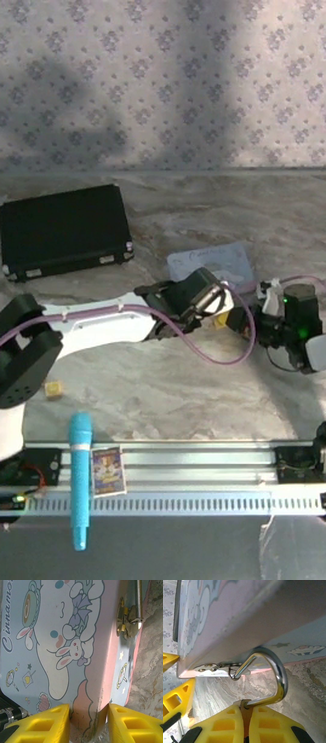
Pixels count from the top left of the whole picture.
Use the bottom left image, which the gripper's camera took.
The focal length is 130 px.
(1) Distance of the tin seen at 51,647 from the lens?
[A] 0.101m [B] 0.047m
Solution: [A] 0.101m
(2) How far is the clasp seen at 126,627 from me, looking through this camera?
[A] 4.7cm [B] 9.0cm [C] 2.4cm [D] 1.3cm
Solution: [B] 9.0cm
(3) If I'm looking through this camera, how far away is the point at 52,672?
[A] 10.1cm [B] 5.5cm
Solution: [A] 10.1cm
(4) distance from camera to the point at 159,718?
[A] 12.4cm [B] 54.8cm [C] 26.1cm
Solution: [A] 12.4cm
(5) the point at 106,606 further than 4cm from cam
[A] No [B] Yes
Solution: [B] Yes
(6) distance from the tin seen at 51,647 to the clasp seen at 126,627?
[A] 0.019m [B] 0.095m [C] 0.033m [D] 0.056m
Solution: [D] 0.056m
